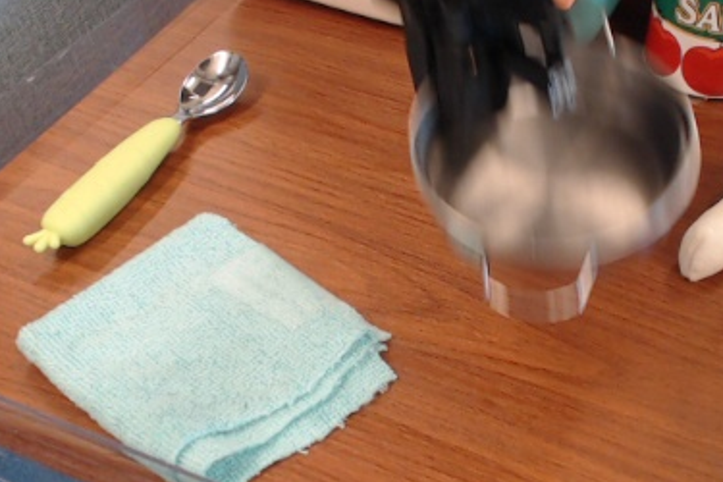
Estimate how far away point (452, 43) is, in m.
0.416
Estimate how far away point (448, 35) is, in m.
0.415
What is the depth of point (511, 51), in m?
0.402
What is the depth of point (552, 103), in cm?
38.8
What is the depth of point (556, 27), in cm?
37.8
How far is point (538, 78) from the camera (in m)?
0.390
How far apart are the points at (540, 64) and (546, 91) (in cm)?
0.9
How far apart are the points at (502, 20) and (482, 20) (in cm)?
0.7
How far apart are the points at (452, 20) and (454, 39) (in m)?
0.009
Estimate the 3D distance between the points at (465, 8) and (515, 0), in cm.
1.7
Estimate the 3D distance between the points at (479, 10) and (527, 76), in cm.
2.7
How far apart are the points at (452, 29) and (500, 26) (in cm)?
3.7
